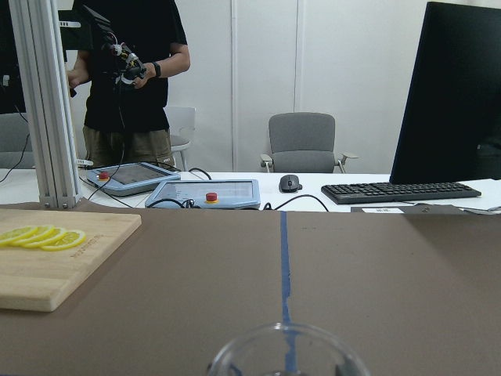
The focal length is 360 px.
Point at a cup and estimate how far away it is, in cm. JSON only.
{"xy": [279, 348], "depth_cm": 31.6}
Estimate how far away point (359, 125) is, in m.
2.50
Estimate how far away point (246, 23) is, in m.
2.33
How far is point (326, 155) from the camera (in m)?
2.35
